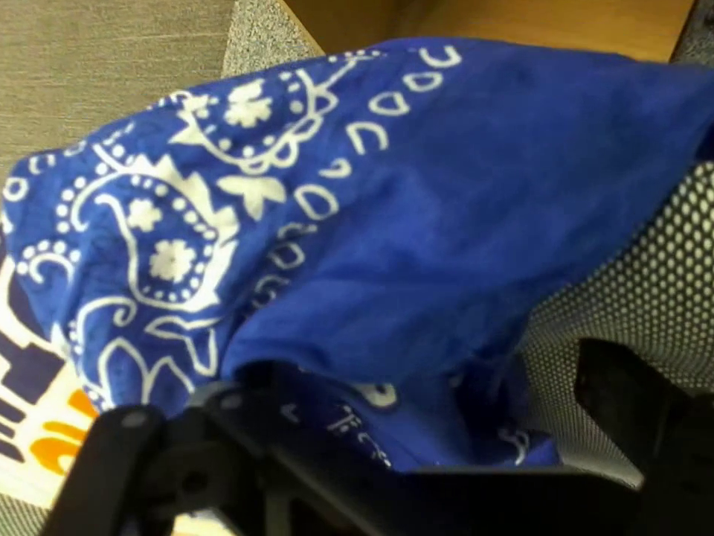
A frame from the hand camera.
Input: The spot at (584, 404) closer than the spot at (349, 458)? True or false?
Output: false
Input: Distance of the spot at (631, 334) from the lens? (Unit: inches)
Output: 5.4
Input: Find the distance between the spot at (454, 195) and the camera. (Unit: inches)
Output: 4.5
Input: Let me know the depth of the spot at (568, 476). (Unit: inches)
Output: 3.8
